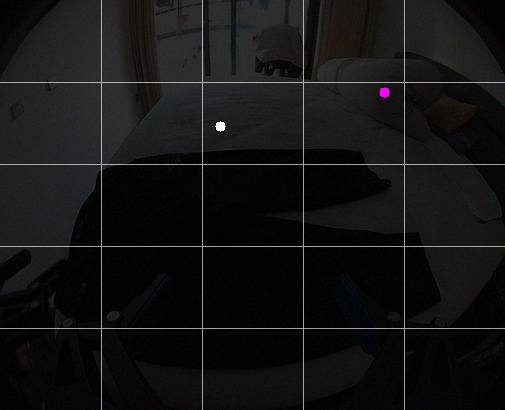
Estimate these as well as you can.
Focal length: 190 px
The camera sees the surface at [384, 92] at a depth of 0.653m.
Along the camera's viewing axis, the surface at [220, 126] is 0.572m out.
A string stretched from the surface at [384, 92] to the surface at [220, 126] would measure 0.845m.
